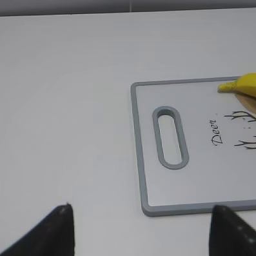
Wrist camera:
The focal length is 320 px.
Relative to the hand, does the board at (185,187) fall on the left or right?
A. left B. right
B
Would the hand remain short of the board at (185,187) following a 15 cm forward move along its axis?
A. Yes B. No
A
